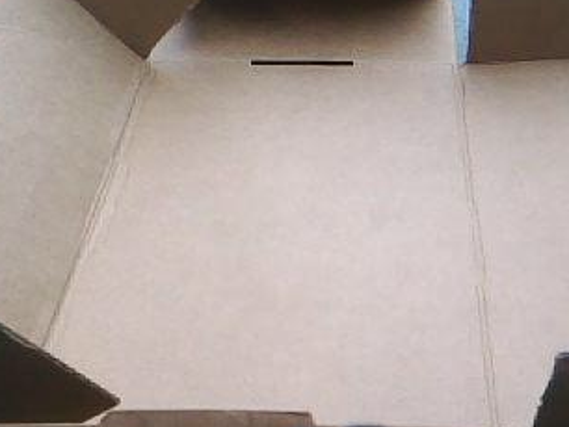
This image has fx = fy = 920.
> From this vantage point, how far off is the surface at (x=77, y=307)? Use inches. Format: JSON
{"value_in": 14.2}
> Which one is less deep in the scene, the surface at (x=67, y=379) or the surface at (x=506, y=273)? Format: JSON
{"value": "surface at (x=67, y=379)"}
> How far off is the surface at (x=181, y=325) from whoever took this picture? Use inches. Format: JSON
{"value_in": 13.9}
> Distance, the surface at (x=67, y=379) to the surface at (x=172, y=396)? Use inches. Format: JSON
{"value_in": 2.1}
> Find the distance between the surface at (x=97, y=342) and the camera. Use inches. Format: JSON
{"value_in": 13.6}
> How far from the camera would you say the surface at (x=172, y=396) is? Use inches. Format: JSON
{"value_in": 12.9}
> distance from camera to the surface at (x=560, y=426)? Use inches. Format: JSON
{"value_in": 11.3}
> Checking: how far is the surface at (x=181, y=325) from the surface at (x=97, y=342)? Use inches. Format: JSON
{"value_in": 1.2}
